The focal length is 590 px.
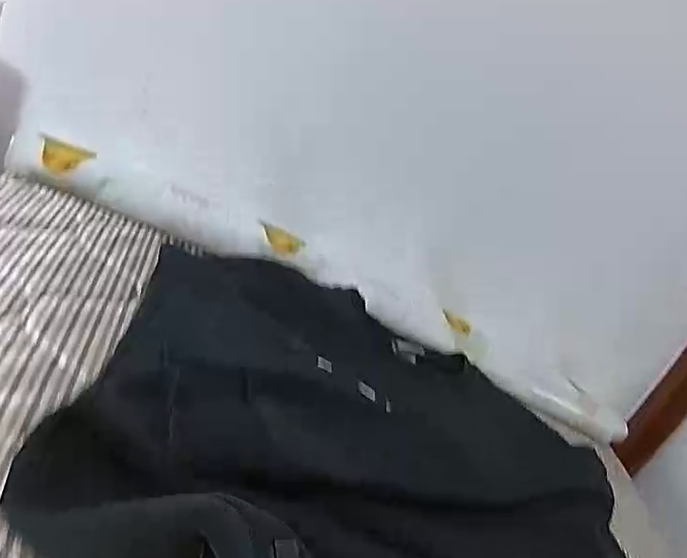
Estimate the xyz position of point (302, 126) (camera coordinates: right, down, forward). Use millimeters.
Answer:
(-39, -165, 618)

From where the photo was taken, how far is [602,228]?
740 mm

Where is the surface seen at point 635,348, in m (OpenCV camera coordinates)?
(0.462, 0.086, 0.840)

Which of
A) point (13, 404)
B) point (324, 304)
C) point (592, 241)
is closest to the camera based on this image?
point (13, 404)

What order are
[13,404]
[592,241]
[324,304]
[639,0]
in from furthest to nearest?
[592,241] → [639,0] → [324,304] → [13,404]

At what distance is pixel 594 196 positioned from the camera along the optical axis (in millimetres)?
719

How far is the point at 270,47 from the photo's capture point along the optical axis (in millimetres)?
577

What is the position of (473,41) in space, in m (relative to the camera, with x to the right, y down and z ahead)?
(0.151, -0.269, 0.613)

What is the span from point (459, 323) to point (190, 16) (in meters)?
0.460

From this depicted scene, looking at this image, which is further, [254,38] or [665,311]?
[665,311]

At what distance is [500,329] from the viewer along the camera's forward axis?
0.773 m

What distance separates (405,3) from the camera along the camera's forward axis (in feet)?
1.916

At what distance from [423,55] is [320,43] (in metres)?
0.112

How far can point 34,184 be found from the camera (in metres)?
0.523

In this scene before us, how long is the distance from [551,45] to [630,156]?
185mm

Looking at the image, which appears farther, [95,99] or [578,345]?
[578,345]

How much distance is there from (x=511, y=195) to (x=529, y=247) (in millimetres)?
76

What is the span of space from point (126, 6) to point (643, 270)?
736mm

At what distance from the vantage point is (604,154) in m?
0.697

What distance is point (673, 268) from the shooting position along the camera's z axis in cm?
79.2

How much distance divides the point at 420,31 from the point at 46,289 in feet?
1.504

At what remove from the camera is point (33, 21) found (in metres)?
0.508

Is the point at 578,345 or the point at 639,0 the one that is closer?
the point at 639,0
